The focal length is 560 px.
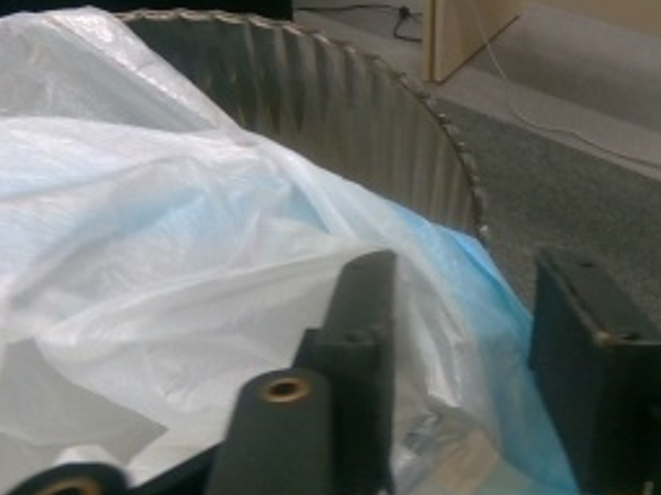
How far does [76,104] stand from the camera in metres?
0.203

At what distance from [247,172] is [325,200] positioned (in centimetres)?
2.8

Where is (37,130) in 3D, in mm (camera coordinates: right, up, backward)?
(-87, 35, -183)

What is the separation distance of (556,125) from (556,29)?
56.1cm

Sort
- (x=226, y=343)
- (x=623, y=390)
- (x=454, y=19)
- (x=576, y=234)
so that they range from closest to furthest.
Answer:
(x=623, y=390) → (x=226, y=343) → (x=576, y=234) → (x=454, y=19)

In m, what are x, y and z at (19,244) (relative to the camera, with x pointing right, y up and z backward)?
(-0.078, 0.001, -0.155)

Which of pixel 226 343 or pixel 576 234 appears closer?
pixel 226 343

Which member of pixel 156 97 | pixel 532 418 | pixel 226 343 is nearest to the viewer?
pixel 532 418

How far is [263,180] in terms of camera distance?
0.158 metres

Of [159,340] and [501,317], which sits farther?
[159,340]

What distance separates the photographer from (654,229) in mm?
1241

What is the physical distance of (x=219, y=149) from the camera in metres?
0.170

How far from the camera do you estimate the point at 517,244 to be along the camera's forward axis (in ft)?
4.121

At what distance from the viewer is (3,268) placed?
15.1 cm

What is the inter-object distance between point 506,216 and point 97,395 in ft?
4.200

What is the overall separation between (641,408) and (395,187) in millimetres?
131

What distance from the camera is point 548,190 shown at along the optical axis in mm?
1360

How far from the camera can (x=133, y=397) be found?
5.14 inches

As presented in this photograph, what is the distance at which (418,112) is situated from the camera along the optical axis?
0.173 m

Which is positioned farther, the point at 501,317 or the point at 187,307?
the point at 187,307

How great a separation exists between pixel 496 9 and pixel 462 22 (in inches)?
8.54

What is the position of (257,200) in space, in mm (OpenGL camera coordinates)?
(-19, 12, -154)

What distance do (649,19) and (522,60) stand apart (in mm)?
573
